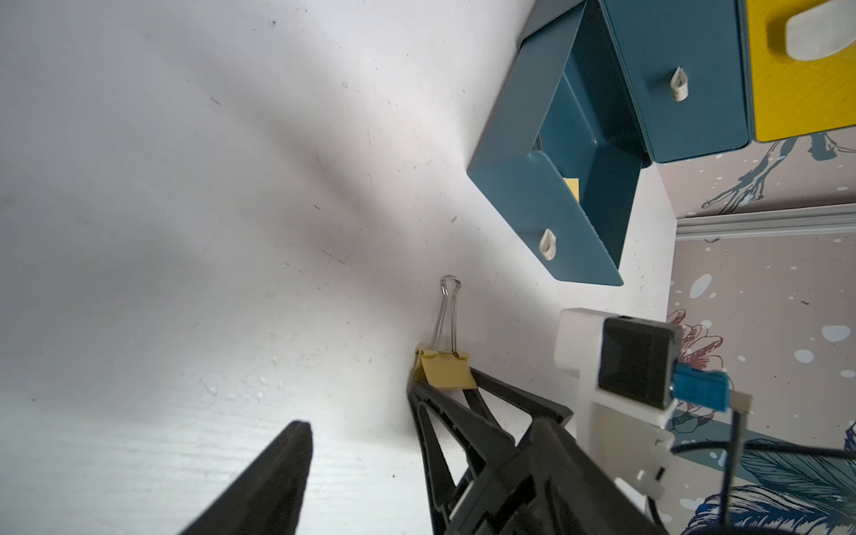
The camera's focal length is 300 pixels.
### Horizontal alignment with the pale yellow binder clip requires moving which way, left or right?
Right.

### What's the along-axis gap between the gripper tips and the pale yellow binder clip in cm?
9.9 cm.

